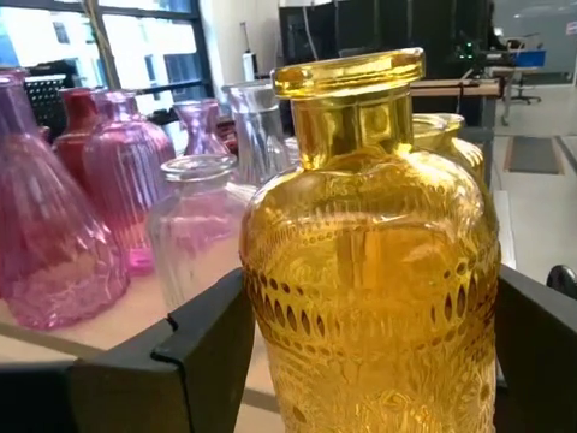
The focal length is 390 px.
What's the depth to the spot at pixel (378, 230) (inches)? 2.8
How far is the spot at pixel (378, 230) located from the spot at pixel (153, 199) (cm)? 24.6
